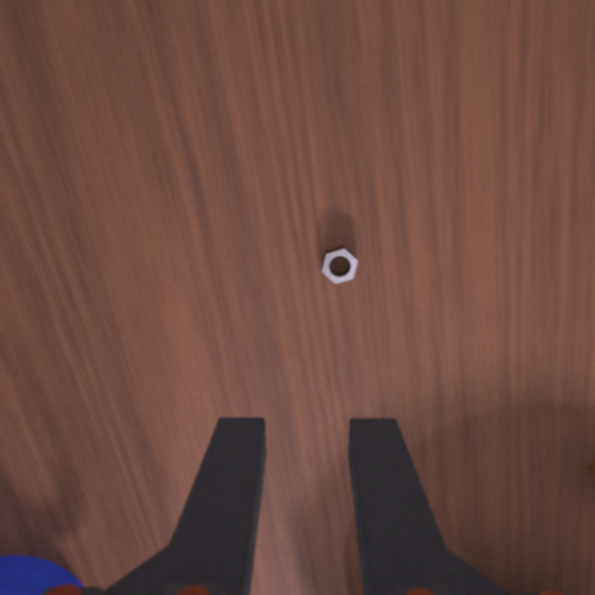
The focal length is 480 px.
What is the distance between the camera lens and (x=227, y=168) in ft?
0.597

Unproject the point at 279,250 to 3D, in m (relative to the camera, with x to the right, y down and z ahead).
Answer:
(-0.007, -0.019, 0.193)

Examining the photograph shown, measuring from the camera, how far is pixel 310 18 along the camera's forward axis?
0.165 m

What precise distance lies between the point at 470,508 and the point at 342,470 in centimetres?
6.8

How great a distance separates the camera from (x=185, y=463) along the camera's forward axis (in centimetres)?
22.9

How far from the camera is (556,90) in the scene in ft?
0.564

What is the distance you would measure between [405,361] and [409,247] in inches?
2.04

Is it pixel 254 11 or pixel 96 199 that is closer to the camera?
pixel 254 11

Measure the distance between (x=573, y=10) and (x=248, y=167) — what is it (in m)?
0.125

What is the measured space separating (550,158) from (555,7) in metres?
0.050

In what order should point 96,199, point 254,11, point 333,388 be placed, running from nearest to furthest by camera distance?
1. point 254,11
2. point 96,199
3. point 333,388

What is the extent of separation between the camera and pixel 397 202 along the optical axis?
7.32 inches

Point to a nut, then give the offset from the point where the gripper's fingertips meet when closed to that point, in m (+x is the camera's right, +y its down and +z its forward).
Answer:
(344, 273), offset (0.017, -0.037, 0.099)

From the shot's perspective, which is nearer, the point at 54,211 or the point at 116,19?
the point at 116,19

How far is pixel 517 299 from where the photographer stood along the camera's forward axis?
0.199m

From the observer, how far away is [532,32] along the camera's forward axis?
0.543 ft

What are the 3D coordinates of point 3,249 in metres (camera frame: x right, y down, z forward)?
(-0.119, -0.020, 0.193)

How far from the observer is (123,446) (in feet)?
0.741
